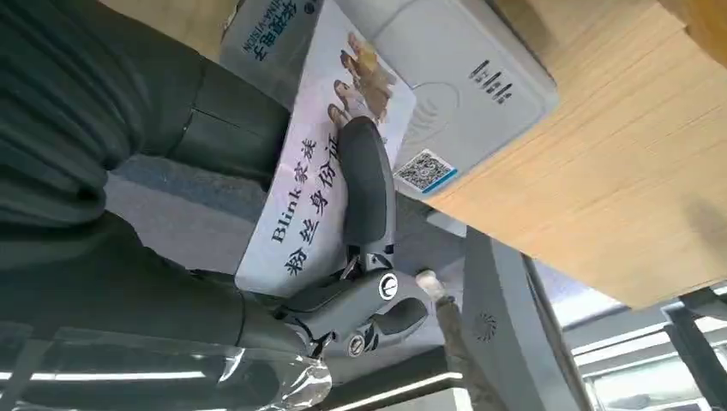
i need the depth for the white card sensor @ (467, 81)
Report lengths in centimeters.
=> Approximately 14.7 centimeters.
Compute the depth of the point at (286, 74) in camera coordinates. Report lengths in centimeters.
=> Depth: 13.8 centimeters.
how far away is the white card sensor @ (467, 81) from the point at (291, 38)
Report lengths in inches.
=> My estimate is 2.7 inches.
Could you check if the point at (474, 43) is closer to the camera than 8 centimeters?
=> No.
